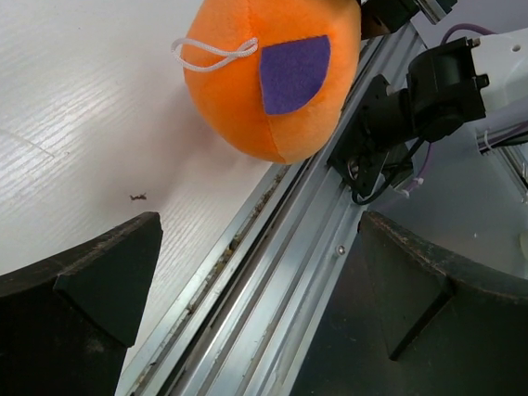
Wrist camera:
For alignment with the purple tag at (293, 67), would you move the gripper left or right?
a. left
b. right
b. right
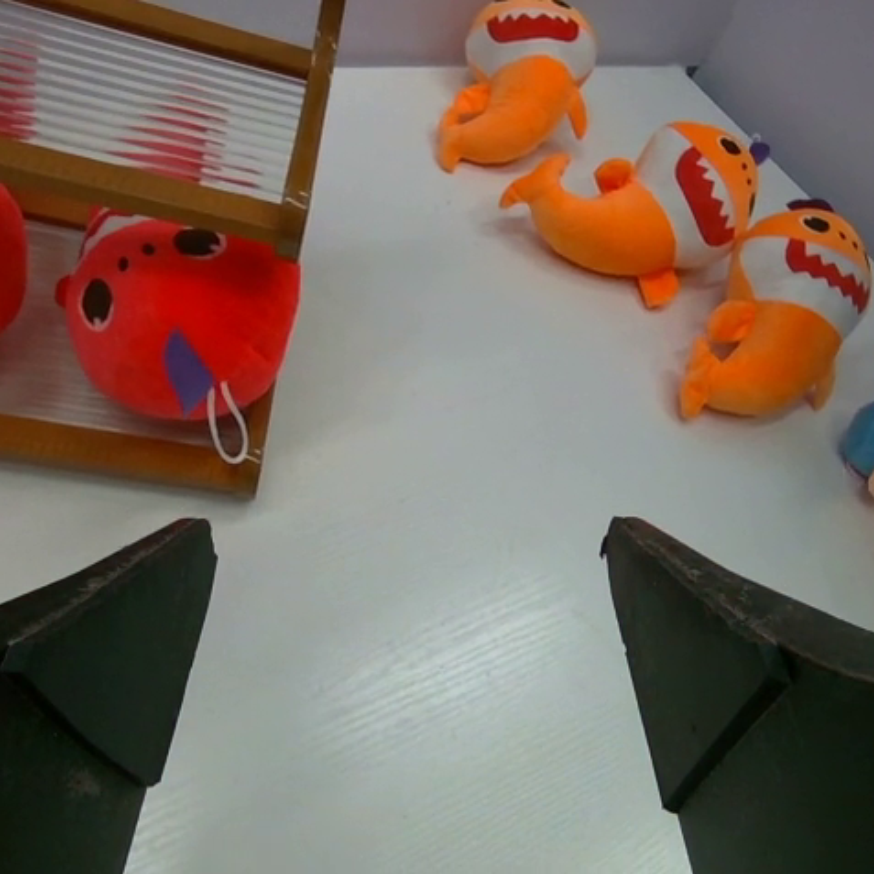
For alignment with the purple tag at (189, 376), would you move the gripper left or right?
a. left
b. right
a. left
